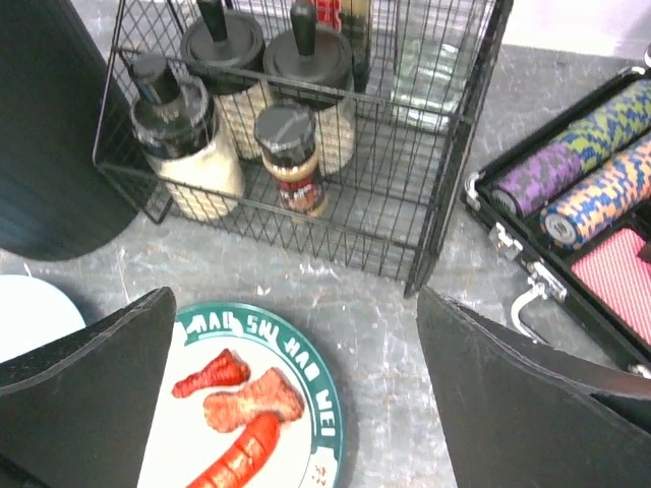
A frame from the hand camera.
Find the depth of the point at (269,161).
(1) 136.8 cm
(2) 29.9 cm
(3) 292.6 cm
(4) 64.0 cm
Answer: (2)
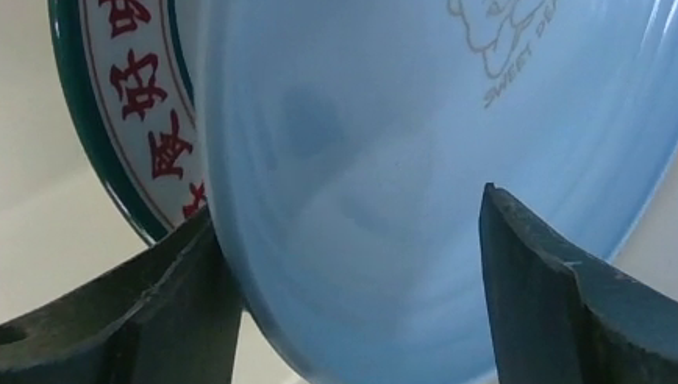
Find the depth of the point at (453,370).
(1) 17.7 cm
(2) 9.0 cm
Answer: (1)
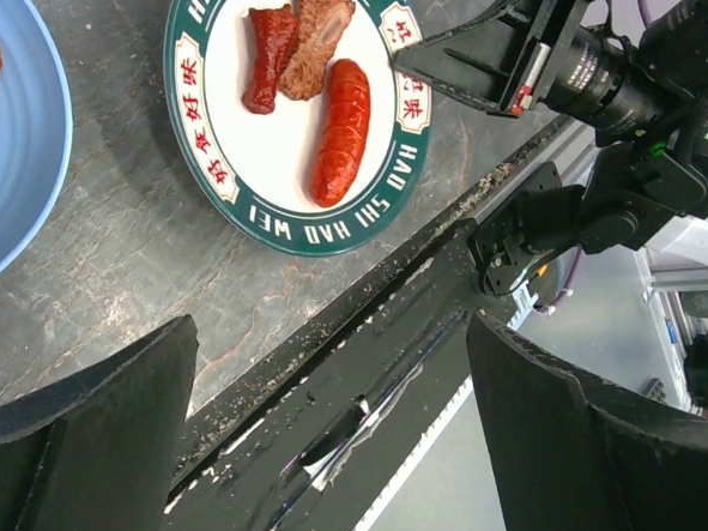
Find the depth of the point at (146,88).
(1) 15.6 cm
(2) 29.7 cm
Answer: (2)
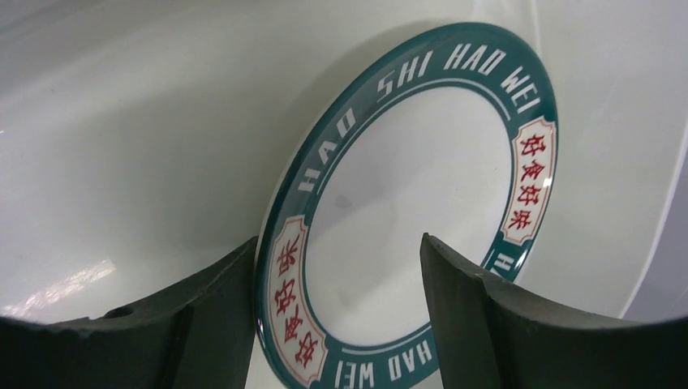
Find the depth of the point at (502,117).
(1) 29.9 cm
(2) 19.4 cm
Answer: (2)
